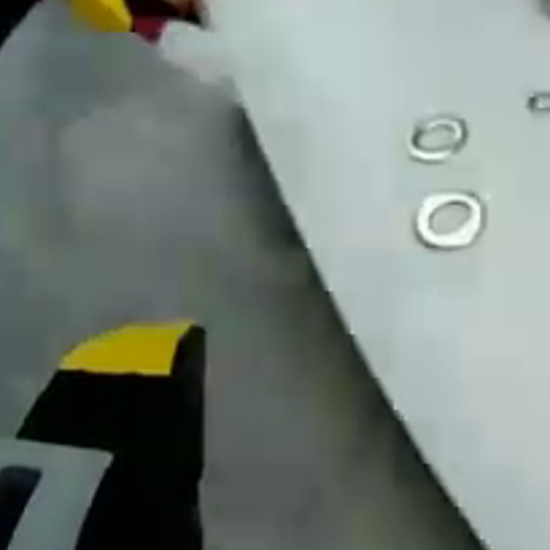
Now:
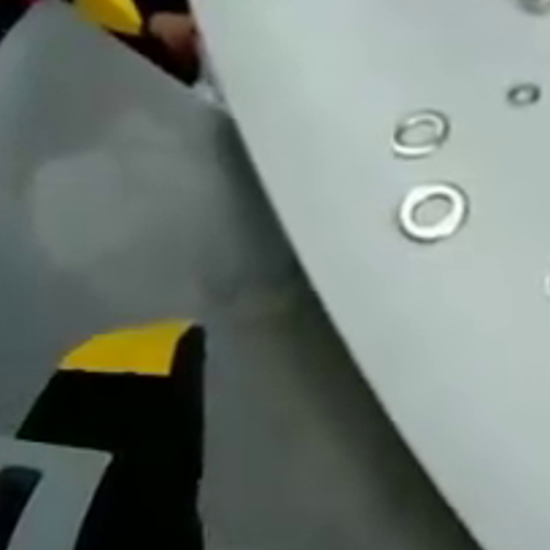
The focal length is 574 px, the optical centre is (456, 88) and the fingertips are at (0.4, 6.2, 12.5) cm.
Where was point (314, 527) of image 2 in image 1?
[317, 521]
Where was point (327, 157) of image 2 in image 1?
[341, 158]
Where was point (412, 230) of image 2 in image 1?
[429, 238]
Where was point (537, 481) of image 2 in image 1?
[543, 503]
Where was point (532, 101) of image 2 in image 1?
out of view
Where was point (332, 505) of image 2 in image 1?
[336, 501]
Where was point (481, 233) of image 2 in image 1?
[498, 243]
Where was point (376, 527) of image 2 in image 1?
[378, 524]
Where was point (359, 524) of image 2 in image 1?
[362, 521]
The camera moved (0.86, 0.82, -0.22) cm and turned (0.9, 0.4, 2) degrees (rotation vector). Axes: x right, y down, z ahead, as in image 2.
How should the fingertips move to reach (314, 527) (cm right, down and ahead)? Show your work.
In image 1: (317, 521)
Lens distortion: too large to triangulate
Depth ≈ 14.8 cm
Right of the camera ≈ -4.8 cm
Down from the camera ≈ 14.9 cm
From the fingertips = (right, down, depth) - fingertips = (-4.8, 14.9, 14.8) - (0.4, 6.2, 12.5) = (-5.2, 8.7, 2.3) cm
Would closing now pinch that exact spot? no
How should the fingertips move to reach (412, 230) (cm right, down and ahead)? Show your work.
In image 1: (429, 238)
Lens distortion: small
Without the rotation = (429, 238) rotated by (-0.9, -0.4, -2) degrees = (430, 249)
Disparity in y = 249 - 230 = 19 px
Pixels from centre = 249 - 88 = 161 px
Depth = (focal length * move down - pixels from centre * move ahead) / disparity = (574 * 0.82 - 161 * (-0.22)) / 19 = (470.68 - (-35.42)) / 19 = 506.1 / 19 = 26.6 cm
Right of the camera = (x - centre x) * depth / focal length = (412 - 456) * 26.6 / 574 = -2.0 cm
Down from the camera = (y - centre y) * depth / focal length = (230 - 88) * 26.6 / 574 = 6.6 cm
From the fingertips = (right, down, depth) - fingertips = (-2.0, 6.6, 26.6) - (0.4, 6.2, 12.5) = (-2.4, 0.4, 14.1) cm
Would closing now pinch that exact spot? no
